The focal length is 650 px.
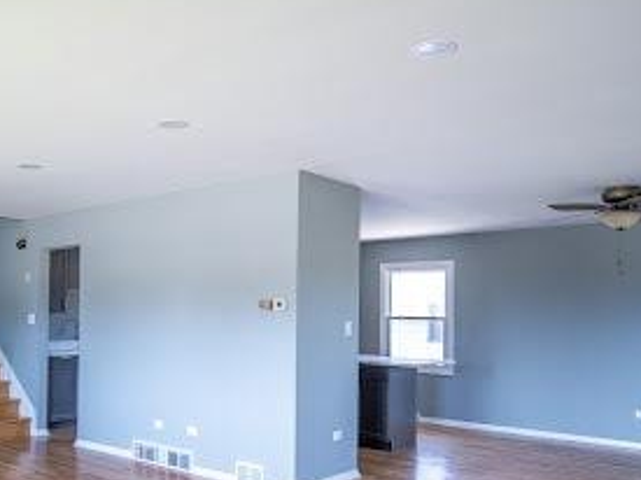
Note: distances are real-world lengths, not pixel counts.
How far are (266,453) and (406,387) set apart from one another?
250cm

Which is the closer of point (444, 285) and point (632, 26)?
point (632, 26)

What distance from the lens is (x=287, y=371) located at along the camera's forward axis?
5.13m

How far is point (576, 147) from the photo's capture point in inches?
187

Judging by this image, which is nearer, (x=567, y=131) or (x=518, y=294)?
(x=567, y=131)

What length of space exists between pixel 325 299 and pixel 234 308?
2.52ft

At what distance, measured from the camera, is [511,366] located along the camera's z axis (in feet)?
27.9

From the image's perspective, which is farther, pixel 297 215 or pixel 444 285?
pixel 444 285

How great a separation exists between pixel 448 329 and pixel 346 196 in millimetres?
3809

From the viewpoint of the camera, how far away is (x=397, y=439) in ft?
23.3

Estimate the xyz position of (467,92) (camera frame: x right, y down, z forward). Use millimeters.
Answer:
(701, -713, 3576)

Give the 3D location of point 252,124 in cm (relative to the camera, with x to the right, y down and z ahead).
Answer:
(-43, -67, 403)

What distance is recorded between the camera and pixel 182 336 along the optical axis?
581cm

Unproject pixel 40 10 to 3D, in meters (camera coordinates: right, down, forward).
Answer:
(-1.08, -0.87, 2.50)

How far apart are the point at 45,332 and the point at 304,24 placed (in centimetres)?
578

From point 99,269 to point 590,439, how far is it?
19.4ft

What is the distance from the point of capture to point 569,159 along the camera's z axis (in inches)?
199

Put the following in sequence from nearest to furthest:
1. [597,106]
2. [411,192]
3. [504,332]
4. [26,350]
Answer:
[597,106] < [411,192] < [26,350] < [504,332]

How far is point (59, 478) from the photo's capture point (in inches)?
202

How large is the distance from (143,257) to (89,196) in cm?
79

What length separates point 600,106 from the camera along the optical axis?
3.87 meters

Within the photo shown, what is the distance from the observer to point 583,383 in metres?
8.02

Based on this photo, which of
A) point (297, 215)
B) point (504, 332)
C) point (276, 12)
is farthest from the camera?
point (504, 332)
